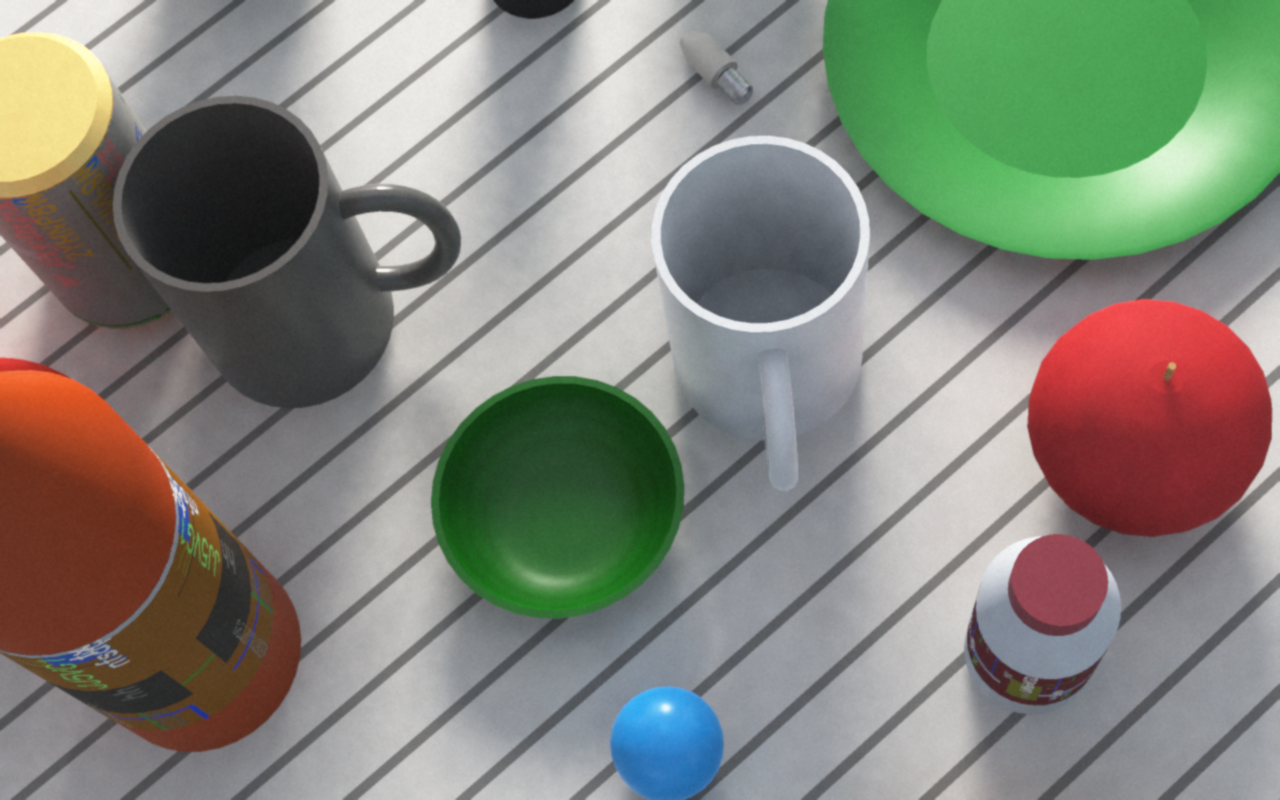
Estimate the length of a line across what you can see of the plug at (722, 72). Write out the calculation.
Real size ≈ 3.9 cm
Opposite edges: (684, 34), (748, 99)
Size in pixels = √((748 − 684)² + (99 − 34)²) = 91 px
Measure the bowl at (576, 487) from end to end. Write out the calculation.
Real size ≈ 9.3 cm
Opposite edges: (444, 553), (671, 440)
Size in pixels = √((671 − 444)² + (553 − 440)²) = 254 px
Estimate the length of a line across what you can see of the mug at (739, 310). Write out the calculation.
Real size ≈ 7.2 cm
Opposite edges: (663, 306), (864, 318)
Size in pixels = √((864 − 663)² + (318 − 306)²) = 201 px
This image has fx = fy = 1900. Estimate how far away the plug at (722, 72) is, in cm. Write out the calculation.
Depth = focal length × real size / size in pixels = 1900 × 3.9 / 91 = 81.4 cm
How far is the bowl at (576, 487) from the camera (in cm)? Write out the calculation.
Depth = focal length × real size / size in pixels = 1900 × 9.3 / 254 = 69.6 cm
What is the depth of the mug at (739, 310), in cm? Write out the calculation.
Depth = focal length × real size / size in pixels = 1900 × 7.2 / 201 = 68.1 cm
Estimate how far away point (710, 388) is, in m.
0.69
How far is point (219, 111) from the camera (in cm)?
67.3
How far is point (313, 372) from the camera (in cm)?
71.8
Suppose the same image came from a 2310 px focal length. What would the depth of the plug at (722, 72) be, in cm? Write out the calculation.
Depth = focal length × real size / size in pixels = 2310 × 3.9 / 91 = 99.0 cm
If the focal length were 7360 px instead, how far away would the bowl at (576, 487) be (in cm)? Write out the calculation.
Depth = focal length × real size / size in pixels = 7360 × 9.3 / 254 = 269.5 cm
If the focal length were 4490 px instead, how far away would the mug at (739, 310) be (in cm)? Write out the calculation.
Depth = focal length × real size / size in pixels = 4490 × 7.2 / 201 = 160.8 cm
